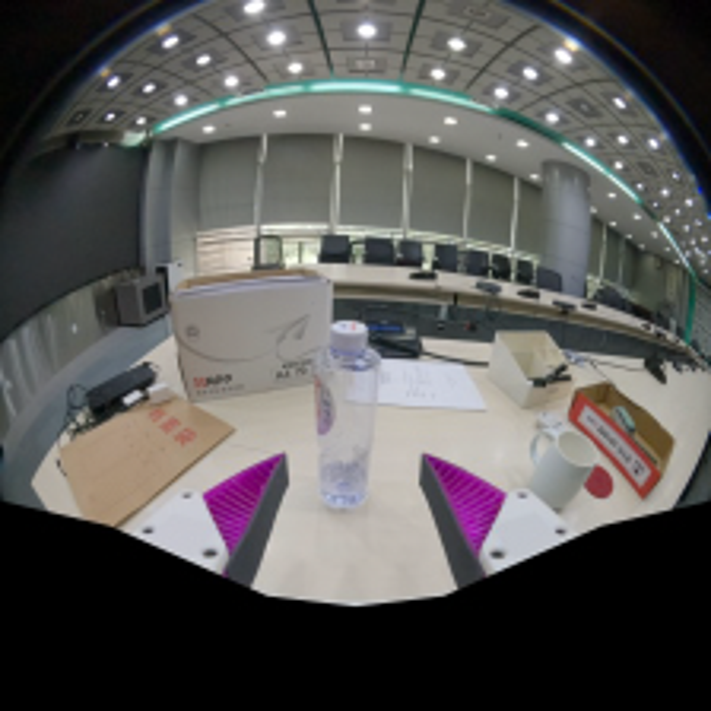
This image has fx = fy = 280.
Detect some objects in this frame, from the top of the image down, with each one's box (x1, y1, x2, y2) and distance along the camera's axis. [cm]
- black office chair: [317, 235, 352, 263]; 463.2 cm
- black office chair: [254, 235, 282, 270]; 450.0 cm
- black office chair: [365, 238, 394, 267]; 466.6 cm
- black office chair: [397, 238, 422, 270]; 484.5 cm
- black office chair: [432, 244, 457, 273]; 488.3 cm
- black office chair: [463, 251, 489, 276]; 508.3 cm
- black office chair: [492, 254, 511, 279]; 536.3 cm
- black office chair: [514, 260, 533, 286]; 545.0 cm
- black office chair: [536, 267, 562, 292]; 300.0 cm
- white cardboard box: [171, 270, 333, 403]; 47.6 cm
- clear plastic bottle: [314, 321, 381, 508]; 24.0 cm
- white open box: [489, 330, 575, 409]; 60.1 cm
- white paper sheet: [378, 359, 486, 409]; 62.4 cm
- white mug: [527, 429, 597, 511]; 25.8 cm

